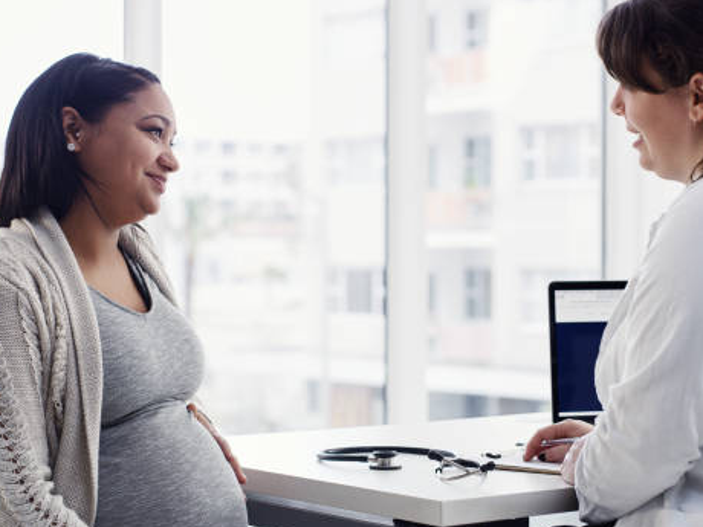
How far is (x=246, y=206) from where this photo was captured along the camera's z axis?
2.82 metres

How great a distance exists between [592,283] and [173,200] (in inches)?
42.1

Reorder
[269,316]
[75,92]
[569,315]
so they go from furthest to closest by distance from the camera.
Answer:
1. [269,316]
2. [569,315]
3. [75,92]

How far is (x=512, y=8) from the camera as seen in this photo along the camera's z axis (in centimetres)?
330

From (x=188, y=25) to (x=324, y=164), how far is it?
55cm

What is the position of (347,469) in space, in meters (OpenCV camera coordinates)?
(-0.01, 0.34, 1.77)

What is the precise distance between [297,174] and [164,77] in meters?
0.49

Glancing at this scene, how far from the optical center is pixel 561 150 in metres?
3.36

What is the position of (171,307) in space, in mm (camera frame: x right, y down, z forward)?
(-319, 79, 1907)

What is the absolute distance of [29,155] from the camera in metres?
1.70

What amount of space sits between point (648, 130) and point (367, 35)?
5.05ft

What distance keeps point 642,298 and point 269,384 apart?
1.63 m

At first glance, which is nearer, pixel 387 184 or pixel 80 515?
pixel 80 515

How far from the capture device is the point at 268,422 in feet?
9.46

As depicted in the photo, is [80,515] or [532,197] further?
[532,197]

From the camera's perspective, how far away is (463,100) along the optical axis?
10.4 feet

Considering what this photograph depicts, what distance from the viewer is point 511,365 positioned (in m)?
3.26

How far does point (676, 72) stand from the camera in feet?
4.94

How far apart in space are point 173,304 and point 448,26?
1537mm

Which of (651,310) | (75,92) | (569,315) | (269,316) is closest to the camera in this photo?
(651,310)

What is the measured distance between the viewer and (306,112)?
2.94 metres

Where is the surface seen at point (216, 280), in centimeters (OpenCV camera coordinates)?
(-35, 4, 277)
